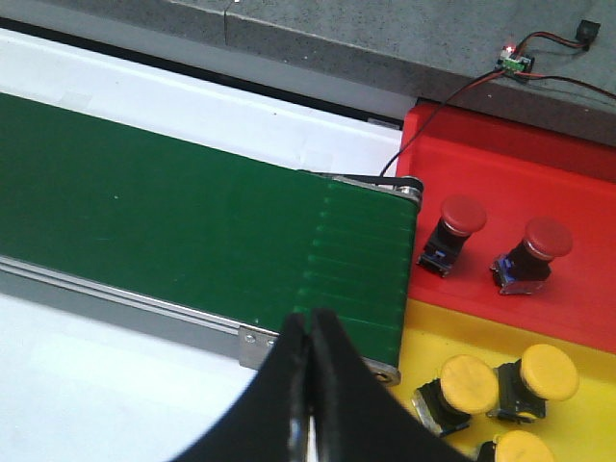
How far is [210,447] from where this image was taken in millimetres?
63

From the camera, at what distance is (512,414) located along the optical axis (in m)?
0.342

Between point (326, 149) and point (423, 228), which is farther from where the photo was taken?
point (326, 149)

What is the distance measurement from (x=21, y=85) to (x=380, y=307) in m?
0.468

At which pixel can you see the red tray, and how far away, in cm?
(577, 192), 52.3 cm

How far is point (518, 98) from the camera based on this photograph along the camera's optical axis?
0.477 m

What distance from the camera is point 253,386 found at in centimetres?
8.0

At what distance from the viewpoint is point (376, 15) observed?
0.519 metres

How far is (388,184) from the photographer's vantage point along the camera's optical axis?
1.355ft

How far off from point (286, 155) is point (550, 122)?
0.274 metres

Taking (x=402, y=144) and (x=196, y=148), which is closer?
(x=196, y=148)

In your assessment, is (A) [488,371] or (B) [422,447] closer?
(B) [422,447]

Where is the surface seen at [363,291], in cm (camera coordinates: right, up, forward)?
(4.3, -5.2, 34.6)

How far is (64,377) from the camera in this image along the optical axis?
1.166 feet

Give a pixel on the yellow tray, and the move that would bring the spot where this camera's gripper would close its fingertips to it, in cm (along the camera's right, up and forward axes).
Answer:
(577,434), offset (20.8, -13.4, 25.3)

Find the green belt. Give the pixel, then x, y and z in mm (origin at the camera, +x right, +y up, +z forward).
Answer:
(193, 242), at (-83, -17, 354)

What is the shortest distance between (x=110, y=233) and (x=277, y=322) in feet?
0.462

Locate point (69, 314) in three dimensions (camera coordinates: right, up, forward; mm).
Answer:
(-189, -76, 385)

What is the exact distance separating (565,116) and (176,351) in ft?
1.414

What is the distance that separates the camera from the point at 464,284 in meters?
0.435
